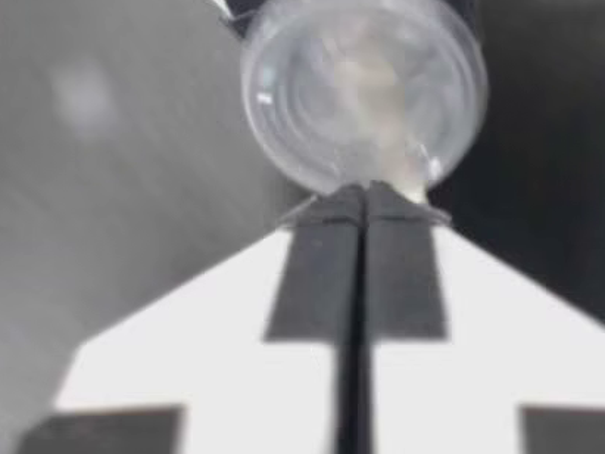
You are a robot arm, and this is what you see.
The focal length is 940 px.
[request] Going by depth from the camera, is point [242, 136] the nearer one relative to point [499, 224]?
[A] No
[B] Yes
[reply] [A]
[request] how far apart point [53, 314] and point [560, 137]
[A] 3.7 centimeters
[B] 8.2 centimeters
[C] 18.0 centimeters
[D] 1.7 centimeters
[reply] [C]
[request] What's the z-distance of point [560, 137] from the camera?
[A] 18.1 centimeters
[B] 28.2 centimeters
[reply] [B]
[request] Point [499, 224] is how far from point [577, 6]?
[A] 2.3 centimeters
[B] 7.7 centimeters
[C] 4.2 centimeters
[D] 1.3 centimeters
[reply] [B]
